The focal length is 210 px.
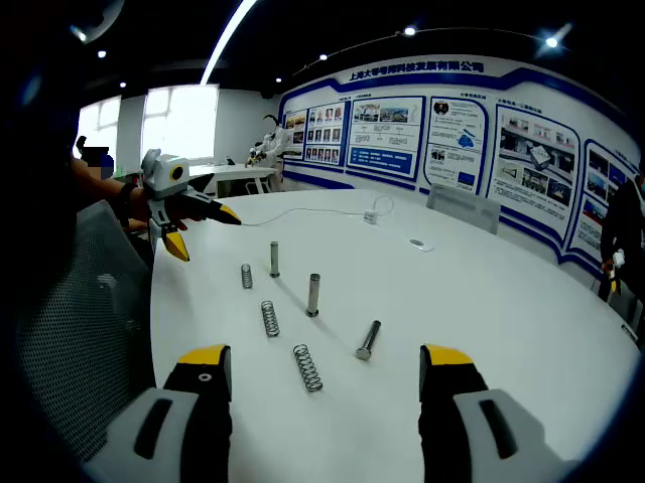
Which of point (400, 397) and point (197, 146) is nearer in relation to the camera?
point (400, 397)

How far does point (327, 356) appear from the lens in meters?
0.207

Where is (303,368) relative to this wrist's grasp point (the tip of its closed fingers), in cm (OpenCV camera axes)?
(-2.6, 5.5, 5.7)

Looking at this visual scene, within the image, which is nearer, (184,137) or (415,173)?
(415,173)

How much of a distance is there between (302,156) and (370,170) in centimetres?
168.8

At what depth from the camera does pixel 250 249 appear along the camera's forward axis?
1.370 ft

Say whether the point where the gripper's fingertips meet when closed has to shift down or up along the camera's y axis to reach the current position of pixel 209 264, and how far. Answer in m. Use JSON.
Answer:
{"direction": "up", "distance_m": 0.034}

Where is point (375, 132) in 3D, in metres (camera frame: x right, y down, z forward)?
(0.636, -1.513, 2.415)

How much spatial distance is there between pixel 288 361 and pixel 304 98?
14.582ft

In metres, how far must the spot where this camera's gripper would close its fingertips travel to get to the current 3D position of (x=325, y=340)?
0.112

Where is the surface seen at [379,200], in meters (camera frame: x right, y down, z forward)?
(0.266, -0.241, 1.024)

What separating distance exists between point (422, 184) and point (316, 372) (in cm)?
237.8

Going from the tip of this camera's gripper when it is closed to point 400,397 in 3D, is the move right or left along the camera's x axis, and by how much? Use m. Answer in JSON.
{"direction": "right", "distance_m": 0.068}

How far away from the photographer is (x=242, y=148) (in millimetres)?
4071

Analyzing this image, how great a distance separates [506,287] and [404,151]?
2.243 meters

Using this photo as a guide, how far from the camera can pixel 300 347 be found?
21.3cm

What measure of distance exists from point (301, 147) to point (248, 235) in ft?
12.501

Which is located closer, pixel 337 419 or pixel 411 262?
pixel 337 419

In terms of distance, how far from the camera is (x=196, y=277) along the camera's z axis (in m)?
0.305

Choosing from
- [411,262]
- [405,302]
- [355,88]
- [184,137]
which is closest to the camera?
[405,302]

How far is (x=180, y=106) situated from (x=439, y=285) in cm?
491.1

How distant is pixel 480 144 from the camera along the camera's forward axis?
1.463m

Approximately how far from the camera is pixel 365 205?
870mm

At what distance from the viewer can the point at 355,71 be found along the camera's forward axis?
2.342 m

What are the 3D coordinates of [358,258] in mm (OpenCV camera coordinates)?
(65, 19, 427)

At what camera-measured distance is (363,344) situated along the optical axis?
21.1 cm

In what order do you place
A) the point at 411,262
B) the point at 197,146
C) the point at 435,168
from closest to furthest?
the point at 411,262 → the point at 435,168 → the point at 197,146
